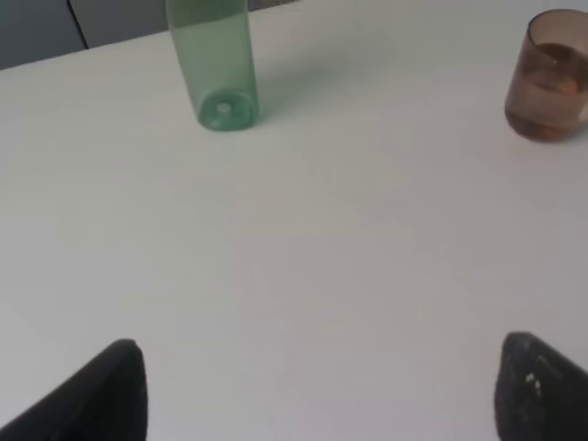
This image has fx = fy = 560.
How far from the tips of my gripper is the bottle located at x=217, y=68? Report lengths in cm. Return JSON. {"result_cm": 38.9}
